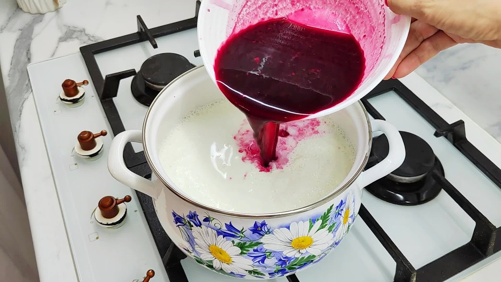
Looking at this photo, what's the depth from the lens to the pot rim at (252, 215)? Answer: ~63.2 centimetres
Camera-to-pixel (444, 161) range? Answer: ~88.9 centimetres
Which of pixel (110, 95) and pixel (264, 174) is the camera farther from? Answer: pixel (110, 95)
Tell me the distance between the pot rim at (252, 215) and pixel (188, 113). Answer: ~24.5 centimetres
